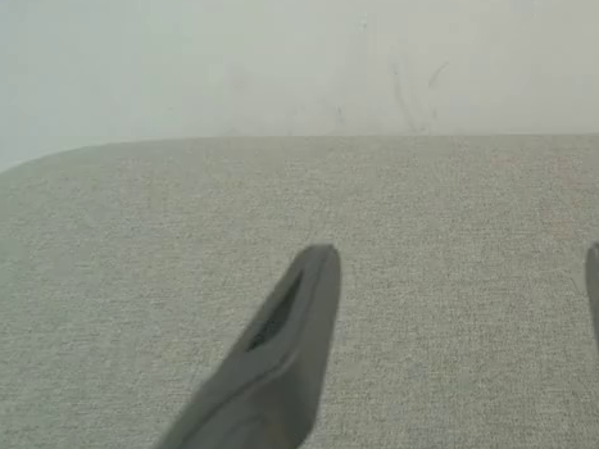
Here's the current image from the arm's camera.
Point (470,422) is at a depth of 0.225 meters.
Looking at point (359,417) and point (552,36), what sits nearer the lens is point (359,417).
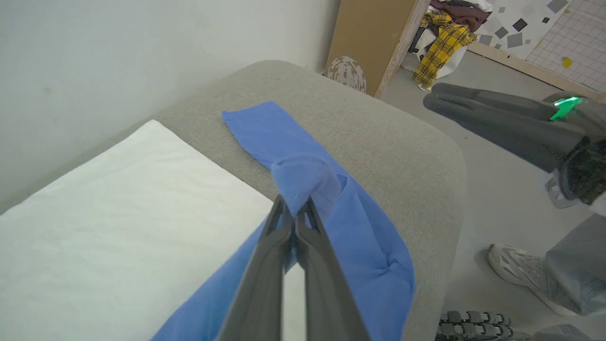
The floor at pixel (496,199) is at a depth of 0.902 meters.
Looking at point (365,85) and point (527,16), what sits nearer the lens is point (365,85).
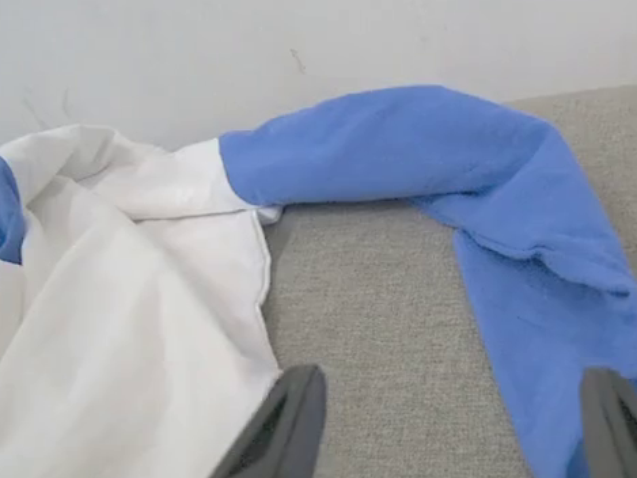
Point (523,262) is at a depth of 0.262 meters.
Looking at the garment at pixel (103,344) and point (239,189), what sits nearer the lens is the garment at pixel (103,344).
